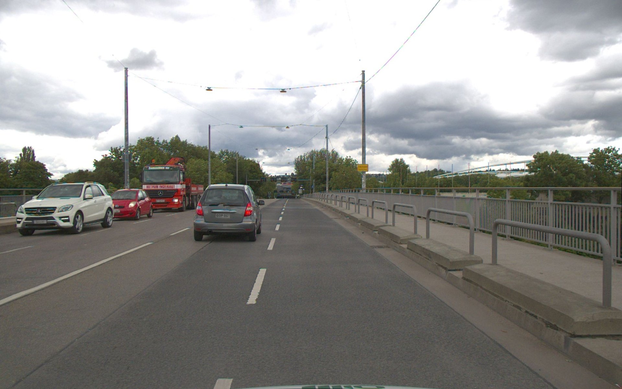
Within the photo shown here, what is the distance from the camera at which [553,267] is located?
9.23 m

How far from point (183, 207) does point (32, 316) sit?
28.8 metres

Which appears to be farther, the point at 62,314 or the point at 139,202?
the point at 139,202

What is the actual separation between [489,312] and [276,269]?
14.6 feet

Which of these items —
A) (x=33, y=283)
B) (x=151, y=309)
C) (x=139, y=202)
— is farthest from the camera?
(x=139, y=202)

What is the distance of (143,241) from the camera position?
15.3 meters

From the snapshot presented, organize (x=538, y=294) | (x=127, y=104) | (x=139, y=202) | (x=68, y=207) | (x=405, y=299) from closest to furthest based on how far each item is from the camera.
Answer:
(x=538, y=294), (x=405, y=299), (x=68, y=207), (x=139, y=202), (x=127, y=104)

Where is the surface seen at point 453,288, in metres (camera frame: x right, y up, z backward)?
(2.21, -1.49, -8.42)

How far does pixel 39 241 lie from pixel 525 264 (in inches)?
534

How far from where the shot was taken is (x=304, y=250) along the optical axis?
43.8ft

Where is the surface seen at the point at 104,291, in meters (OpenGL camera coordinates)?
(-3.14, -1.42, -7.78)

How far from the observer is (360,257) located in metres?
12.1

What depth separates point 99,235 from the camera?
17.7m

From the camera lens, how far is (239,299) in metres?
7.41

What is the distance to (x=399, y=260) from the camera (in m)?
11.6

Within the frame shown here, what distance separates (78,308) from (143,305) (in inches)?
30.8

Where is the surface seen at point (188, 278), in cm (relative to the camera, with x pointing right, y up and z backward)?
(-219, -143, -901)

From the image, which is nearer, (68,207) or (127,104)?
(68,207)

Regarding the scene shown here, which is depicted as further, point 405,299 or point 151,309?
point 405,299

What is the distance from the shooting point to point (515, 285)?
680 cm

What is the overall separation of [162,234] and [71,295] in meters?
10.5

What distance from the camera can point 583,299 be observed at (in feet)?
18.9

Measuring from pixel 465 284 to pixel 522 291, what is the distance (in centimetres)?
182
